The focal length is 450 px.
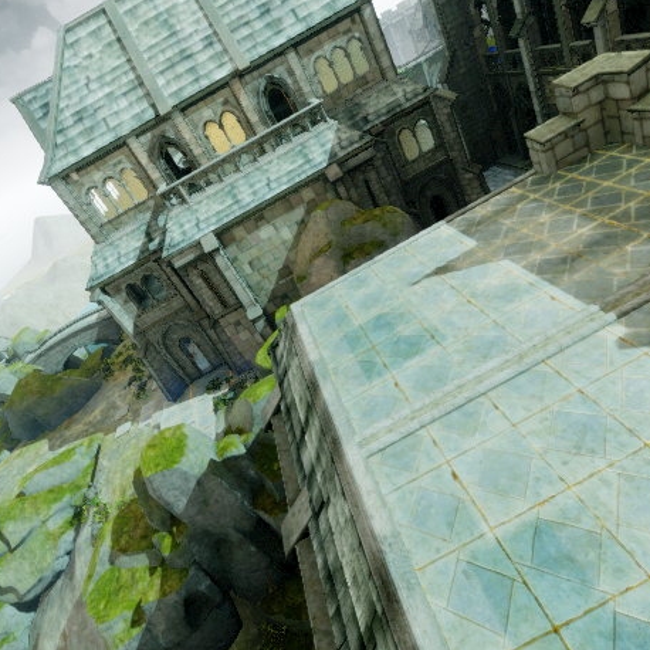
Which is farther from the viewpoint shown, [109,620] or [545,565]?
[109,620]

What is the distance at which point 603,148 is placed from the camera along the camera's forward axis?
34.9ft

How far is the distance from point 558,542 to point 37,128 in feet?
118

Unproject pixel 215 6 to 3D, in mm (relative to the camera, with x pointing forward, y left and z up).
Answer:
(21655, 5614, 16265)

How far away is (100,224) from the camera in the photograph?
2355 cm

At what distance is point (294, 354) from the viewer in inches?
418

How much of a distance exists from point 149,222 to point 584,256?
21486 millimetres

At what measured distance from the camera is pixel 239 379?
26.6 meters

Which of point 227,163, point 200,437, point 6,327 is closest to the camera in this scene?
point 200,437

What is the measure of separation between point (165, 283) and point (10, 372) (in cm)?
3259

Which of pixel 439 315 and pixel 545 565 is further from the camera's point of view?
pixel 439 315

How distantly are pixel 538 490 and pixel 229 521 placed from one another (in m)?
13.7

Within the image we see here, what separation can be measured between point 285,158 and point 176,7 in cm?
1001

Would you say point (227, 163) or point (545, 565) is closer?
point (545, 565)

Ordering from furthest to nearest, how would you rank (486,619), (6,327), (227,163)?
(6,327), (227,163), (486,619)

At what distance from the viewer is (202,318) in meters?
25.7

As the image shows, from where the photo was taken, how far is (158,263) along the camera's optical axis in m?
24.0

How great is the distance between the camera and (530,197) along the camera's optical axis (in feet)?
34.1

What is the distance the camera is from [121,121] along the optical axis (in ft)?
71.9

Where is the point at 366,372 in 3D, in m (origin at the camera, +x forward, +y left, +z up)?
(8.33, -0.74, -0.82)

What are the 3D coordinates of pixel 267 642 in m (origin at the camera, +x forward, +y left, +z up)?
(17.76, 2.18, -11.63)

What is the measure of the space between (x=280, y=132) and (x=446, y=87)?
56.4 ft

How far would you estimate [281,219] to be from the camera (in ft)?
73.9
